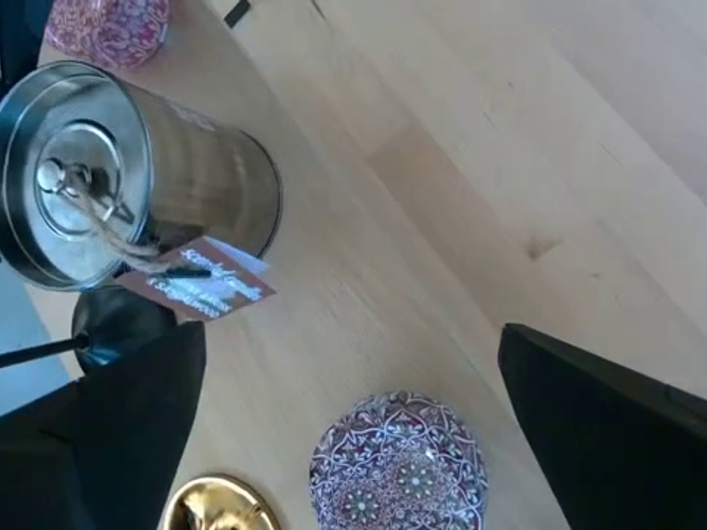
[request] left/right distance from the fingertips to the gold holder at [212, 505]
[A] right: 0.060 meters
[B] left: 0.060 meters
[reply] B
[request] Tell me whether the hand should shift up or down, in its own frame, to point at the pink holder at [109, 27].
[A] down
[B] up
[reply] B
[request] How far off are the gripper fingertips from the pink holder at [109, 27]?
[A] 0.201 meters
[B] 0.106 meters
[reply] A
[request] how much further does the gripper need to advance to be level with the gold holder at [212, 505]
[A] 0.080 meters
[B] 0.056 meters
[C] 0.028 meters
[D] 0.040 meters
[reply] A
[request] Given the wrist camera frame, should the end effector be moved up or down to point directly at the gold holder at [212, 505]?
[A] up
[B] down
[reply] B
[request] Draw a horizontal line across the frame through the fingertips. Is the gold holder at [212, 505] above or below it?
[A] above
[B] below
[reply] B
